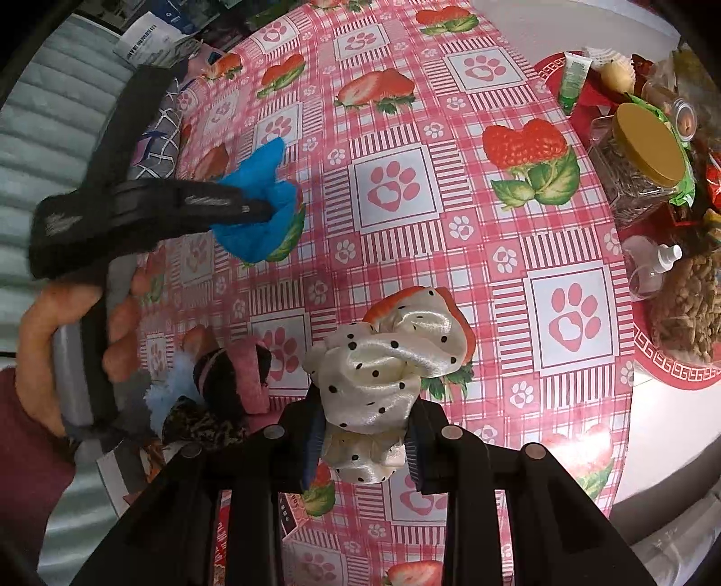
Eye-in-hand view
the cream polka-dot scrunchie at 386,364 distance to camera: 0.093 m
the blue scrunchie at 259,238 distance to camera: 0.161 m
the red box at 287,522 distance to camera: 0.189 m
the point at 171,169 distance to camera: 0.323 m
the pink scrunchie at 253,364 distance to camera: 0.219 m
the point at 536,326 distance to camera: 0.166 m
